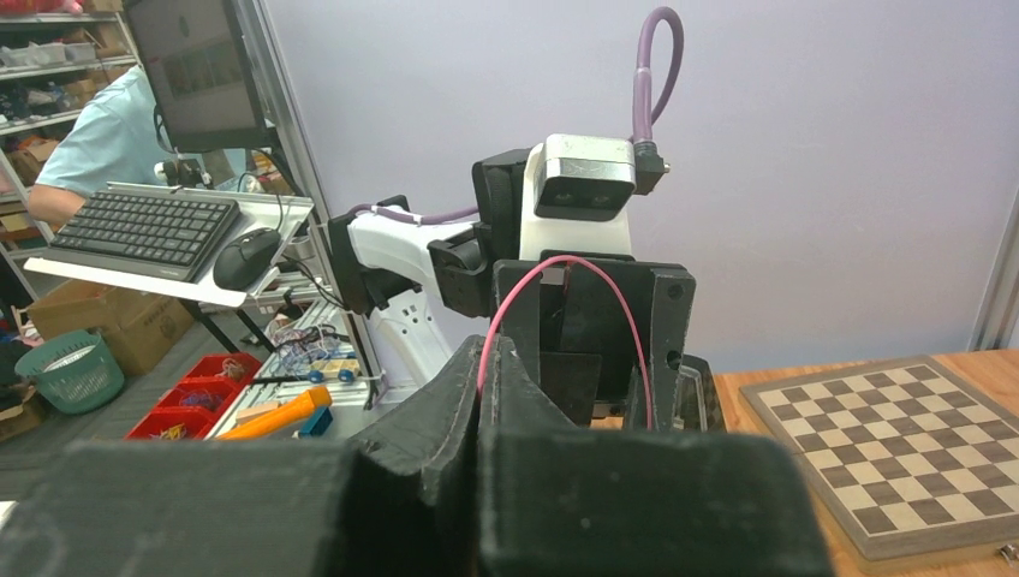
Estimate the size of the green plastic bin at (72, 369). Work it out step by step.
Actual size ≈ 39.9 cm
Edge pixels: (51, 340), (91, 410)
Apparent size = sqrt((91 - 51)^2 + (410 - 340)^2) = 81 px
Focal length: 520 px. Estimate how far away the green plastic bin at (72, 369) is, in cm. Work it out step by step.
Depth = focal length * actual size / apparent size = 520 * 39.9 / 81 = 256.1 cm
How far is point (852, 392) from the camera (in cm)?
72.7
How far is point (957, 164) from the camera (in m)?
0.709
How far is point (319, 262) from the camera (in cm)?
81.2
